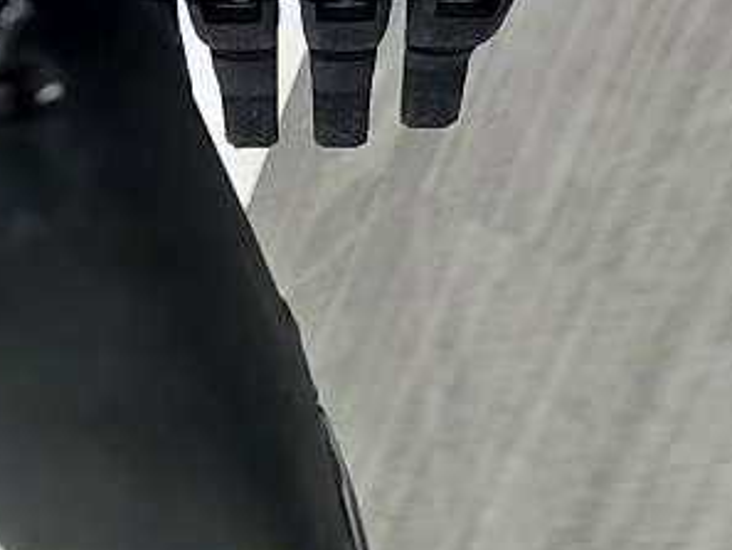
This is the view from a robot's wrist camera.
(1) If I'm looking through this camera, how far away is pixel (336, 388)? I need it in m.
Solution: about 0.966 metres
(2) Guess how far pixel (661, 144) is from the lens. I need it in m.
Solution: about 0.714 metres
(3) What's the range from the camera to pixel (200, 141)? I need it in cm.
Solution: about 6.2 centimetres
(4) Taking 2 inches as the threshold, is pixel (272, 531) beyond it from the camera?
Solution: yes
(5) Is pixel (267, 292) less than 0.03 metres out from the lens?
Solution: no
